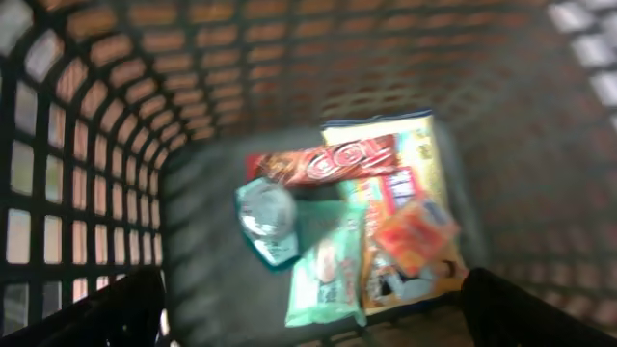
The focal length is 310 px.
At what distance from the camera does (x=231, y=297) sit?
0.32 m

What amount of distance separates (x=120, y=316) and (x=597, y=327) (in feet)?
1.00

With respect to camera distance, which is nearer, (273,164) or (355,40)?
(355,40)

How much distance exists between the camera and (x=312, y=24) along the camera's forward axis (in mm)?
223

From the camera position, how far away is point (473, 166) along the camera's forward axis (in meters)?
0.36

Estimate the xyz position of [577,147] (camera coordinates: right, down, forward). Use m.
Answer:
(0.218, -0.021, 0.253)

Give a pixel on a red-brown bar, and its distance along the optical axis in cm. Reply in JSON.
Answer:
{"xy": [323, 163], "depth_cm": 35.2}

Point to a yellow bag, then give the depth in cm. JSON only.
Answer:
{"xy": [424, 148], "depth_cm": 36.2}

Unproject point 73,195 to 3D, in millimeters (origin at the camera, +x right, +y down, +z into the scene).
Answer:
(-153, 14, 200)

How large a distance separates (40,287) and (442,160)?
14.65 inches

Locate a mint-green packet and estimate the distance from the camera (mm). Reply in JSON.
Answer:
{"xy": [328, 275], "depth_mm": 311}

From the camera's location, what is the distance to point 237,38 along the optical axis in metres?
0.22

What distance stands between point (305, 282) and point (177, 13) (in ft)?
0.83

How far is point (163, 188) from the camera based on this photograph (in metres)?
0.34

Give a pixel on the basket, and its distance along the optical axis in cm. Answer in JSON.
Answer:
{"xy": [88, 194], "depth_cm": 21.6}

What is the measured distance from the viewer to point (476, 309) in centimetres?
8.8

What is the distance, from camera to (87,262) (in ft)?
0.67

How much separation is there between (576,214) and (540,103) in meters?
0.10

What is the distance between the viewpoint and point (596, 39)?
0.750ft

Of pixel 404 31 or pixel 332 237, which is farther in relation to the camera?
pixel 332 237
